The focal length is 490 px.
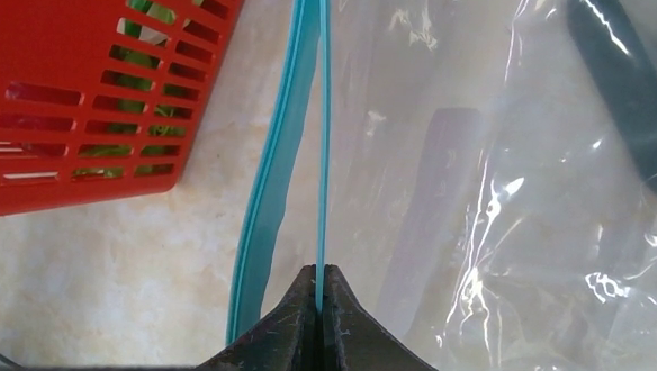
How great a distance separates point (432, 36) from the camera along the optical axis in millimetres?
309

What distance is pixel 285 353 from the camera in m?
0.081

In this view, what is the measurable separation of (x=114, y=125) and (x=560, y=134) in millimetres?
266

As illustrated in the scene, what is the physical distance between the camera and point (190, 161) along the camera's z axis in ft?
1.259

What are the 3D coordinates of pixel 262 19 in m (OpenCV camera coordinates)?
(-0.048, -0.121, 0.361)

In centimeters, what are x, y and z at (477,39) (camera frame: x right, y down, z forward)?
(9.1, -8.8, 29.8)

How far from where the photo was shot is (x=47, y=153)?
0.894 ft

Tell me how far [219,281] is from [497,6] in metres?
0.268

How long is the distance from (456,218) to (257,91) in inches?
6.69

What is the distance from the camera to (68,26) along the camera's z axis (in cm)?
24.2

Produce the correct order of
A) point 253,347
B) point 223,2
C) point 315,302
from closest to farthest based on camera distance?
point 253,347, point 315,302, point 223,2

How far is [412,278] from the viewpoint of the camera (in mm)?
308

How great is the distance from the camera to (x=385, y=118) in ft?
1.049

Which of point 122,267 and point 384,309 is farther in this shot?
point 122,267

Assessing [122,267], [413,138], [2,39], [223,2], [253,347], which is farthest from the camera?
[122,267]

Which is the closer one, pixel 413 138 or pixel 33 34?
pixel 33 34

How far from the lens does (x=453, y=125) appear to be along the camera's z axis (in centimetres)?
30.1

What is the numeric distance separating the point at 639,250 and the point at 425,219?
11.8 centimetres

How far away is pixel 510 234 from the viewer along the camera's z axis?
28.5cm

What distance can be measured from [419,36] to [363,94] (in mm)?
50

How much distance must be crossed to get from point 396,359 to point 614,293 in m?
0.236

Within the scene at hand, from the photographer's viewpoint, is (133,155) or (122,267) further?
(122,267)

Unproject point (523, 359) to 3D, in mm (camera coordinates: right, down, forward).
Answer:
(115, 102, 279)
